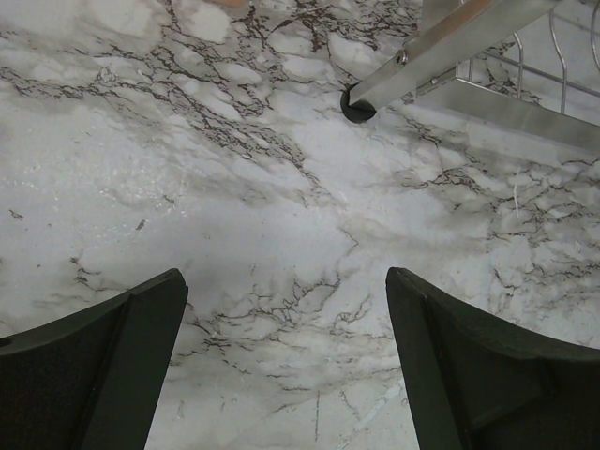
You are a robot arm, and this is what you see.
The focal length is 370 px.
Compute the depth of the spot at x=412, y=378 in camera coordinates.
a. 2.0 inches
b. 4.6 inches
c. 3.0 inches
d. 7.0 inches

b

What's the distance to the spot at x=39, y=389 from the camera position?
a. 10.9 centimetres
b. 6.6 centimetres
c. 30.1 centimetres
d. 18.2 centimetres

b

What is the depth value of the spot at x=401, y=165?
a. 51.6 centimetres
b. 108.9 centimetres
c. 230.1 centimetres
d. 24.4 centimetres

d

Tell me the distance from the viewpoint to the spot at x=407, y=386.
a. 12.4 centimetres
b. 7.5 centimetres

a

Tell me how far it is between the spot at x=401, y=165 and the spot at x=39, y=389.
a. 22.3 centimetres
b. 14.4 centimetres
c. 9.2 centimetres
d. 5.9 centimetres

a

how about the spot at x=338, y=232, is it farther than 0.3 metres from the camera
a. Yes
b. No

b

